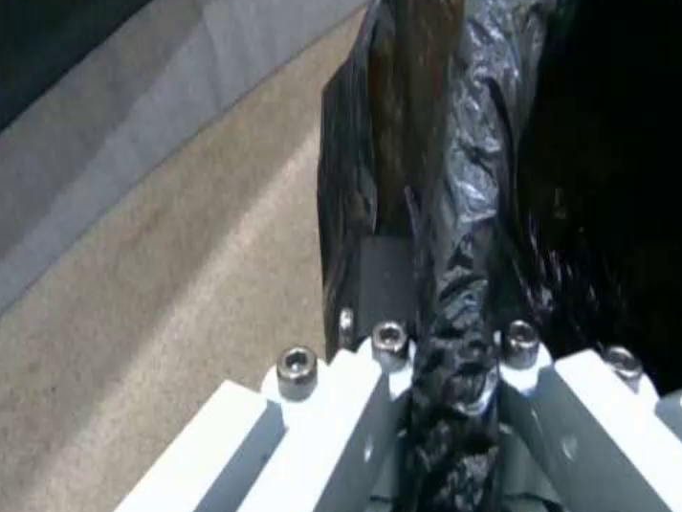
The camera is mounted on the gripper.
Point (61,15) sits 32.0 cm from the camera.
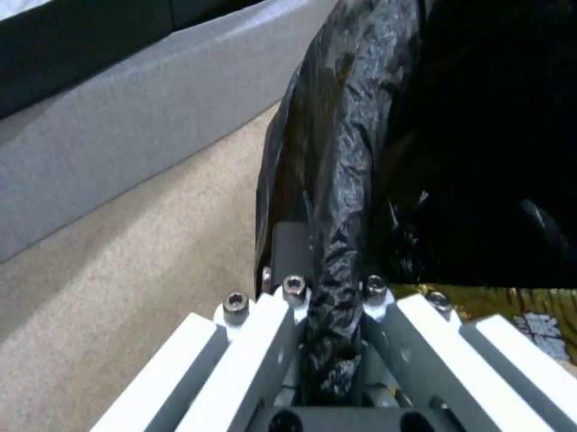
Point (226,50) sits 55.6 cm from the camera.
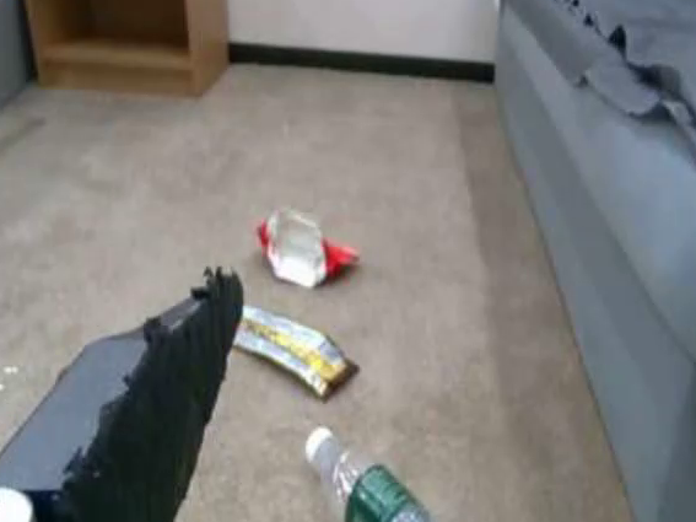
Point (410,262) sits 101.3 cm from the camera.
